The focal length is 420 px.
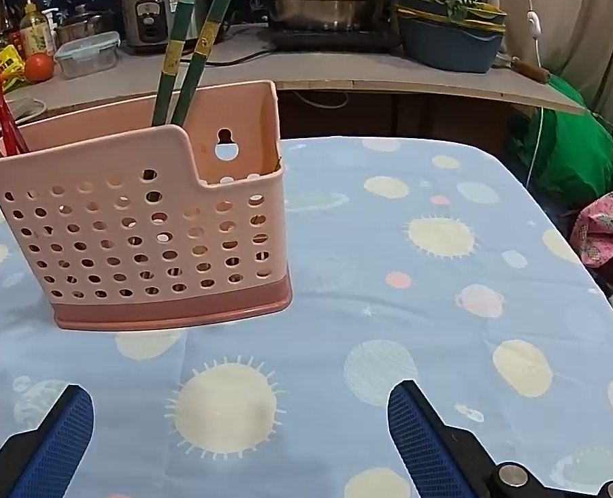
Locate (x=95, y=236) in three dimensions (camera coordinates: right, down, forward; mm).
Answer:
(-127, -9, 233)

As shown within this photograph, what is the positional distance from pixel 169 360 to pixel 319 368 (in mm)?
97

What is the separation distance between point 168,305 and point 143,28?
0.798 m

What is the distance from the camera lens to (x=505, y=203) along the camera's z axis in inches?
16.43

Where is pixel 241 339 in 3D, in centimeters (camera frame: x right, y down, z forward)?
(-4.2, 6.0, 27.4)

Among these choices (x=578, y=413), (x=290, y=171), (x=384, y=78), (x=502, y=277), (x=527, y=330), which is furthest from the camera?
(x=384, y=78)

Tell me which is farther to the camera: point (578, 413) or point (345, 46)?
point (345, 46)

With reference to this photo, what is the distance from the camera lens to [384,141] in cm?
52.7

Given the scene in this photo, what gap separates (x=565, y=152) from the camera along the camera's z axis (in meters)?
0.828

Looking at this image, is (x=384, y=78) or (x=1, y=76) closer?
(x=384, y=78)

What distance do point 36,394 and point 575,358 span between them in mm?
383

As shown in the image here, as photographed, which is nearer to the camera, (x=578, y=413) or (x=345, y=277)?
(x=578, y=413)

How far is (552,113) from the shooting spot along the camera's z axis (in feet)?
2.694

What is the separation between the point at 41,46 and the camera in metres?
0.860

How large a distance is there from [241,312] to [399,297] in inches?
4.55

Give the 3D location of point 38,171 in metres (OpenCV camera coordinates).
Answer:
(-0.147, -0.047, 0.199)

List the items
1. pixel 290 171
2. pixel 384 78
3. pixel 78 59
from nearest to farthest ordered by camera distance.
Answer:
pixel 290 171, pixel 384 78, pixel 78 59

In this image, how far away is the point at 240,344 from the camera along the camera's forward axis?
0.271m

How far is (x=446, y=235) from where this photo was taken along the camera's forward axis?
365mm

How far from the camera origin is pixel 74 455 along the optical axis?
8.0 centimetres

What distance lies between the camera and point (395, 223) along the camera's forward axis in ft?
1.241

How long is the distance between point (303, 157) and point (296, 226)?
14.2cm

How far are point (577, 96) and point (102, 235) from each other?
1.187 m
